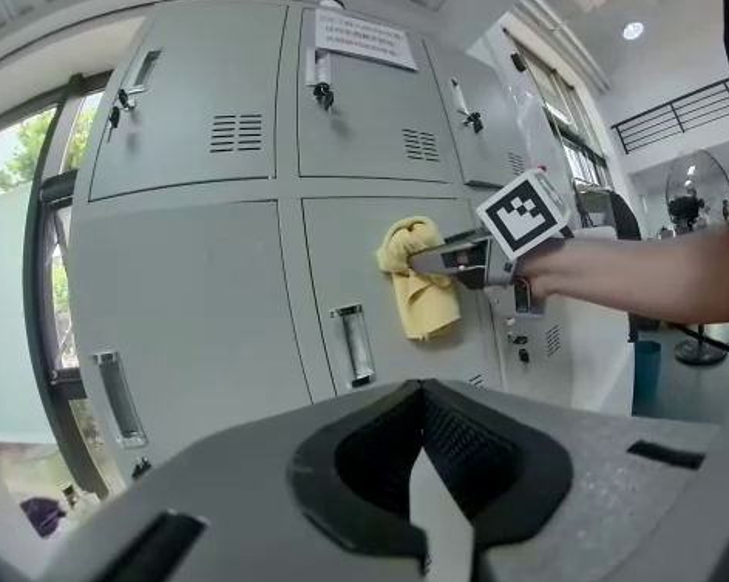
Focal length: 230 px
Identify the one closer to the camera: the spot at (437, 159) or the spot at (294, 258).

The spot at (294, 258)

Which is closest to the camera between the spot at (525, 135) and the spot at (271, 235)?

The spot at (271, 235)

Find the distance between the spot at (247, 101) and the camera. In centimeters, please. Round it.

Around 27 cm

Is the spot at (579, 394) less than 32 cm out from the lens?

No

